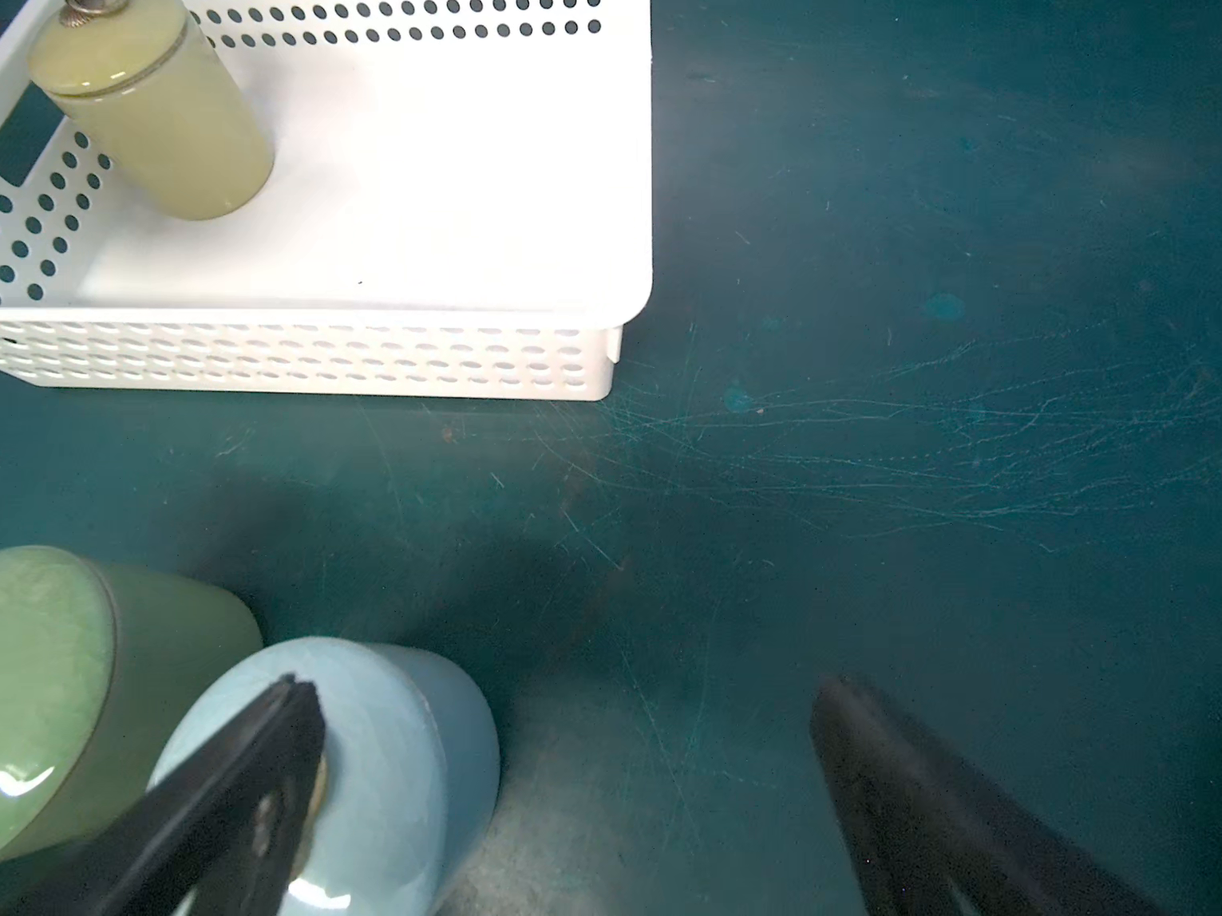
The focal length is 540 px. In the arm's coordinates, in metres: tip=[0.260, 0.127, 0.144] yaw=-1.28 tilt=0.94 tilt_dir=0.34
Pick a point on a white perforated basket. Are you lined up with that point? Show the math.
White perforated basket: at (437, 252)
Where the gripper would land if lowered straight down: (583, 717)
Gap right in the picture ~ -0.081 m
Gap up in the picture ~ 0.226 m
Picture right, in the arm's axes = (cos(yaw), sin(yaw)) = (cos(-1.28), sin(-1.28)) = (0.287, -0.958)
Picture up, in the arm's axes = (-sin(yaw), cos(yaw)) = (0.958, 0.287)
Move = gap right * picture right + gap up * picture up = -0.081 * (0.287, -0.958) + 0.226 * (0.958, 0.287) = (0.193, 0.142) m
Goal = tip + move = (0.260, 0.127) + (0.193, 0.142) = (0.453, 0.269) m
Length of the move = sqrt(0.193**2 + 0.142**2) = 0.240 m
Lined up (within 0.02 m)? 0.240 >= 0.02, so no
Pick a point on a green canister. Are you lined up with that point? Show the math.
Green canister: at (17, 694)
Where the gripper would land if lowered straight down: (583, 717)
Gap right in the picture ~ -0.155 m
Gap up in the picture ~ 0.005 m
Picture right, in the arm's axes = (cos(yaw), sin(yaw)) = (cos(-1.28), sin(-1.28)) = (0.287, -0.958)
Picture up, in the arm's axes = (-sin(yaw), cos(yaw)) = (0.958, 0.287)
Move = gap right * picture right + gap up * picture up = -0.155 * (0.287, -0.958) + 0.005 * (0.958, 0.287) = (-0.040, 0.150) m
Goal = tip + move = (0.260, 0.127) + (-0.040, 0.150) = (0.220, 0.277) m
Length of the move = sqrt((-0.040)**2 + 0.150**2) = 0.155 m
Lined up (within 0.02 m)? 0.155 >= 0.02, so no
